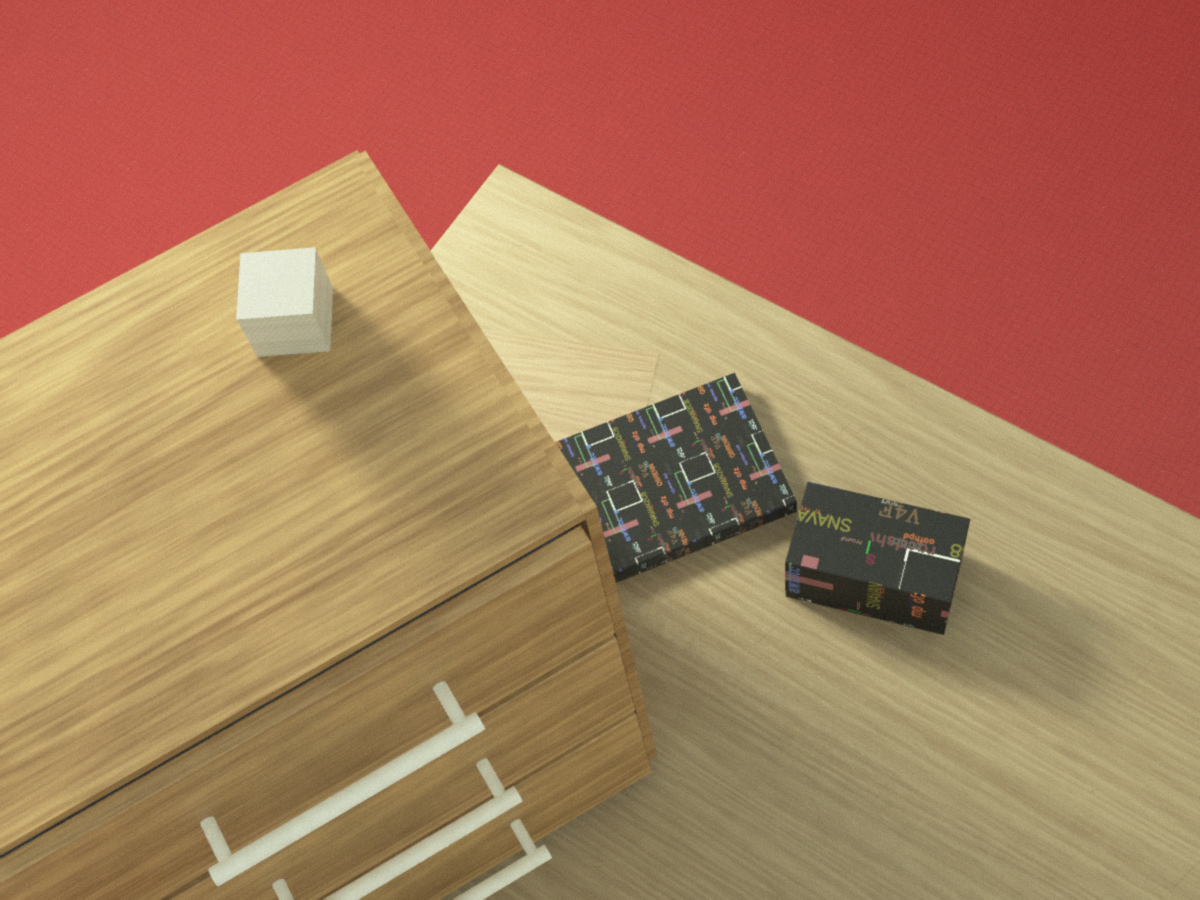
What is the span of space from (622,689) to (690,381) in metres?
0.401

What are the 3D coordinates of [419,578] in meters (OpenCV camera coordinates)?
(-0.095, 0.068, 0.952)

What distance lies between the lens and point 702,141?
2.366m

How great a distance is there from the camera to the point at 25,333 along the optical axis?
104.4cm

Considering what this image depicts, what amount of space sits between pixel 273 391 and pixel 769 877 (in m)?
0.558

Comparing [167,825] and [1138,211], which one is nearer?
[167,825]

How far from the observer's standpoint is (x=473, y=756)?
112.8 centimetres

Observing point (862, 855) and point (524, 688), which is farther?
point (862, 855)

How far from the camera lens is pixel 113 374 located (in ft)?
3.365

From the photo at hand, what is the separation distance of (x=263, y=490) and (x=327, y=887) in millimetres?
327

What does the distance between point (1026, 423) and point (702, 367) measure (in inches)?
29.81

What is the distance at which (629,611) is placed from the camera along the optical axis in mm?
1426

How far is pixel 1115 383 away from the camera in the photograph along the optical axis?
215.5 cm

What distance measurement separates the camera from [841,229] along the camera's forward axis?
2286 mm

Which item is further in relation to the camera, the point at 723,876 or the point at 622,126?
the point at 622,126

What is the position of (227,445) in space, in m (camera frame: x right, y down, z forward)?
(-0.205, -0.002, 0.998)

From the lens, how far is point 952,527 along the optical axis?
135.4 cm
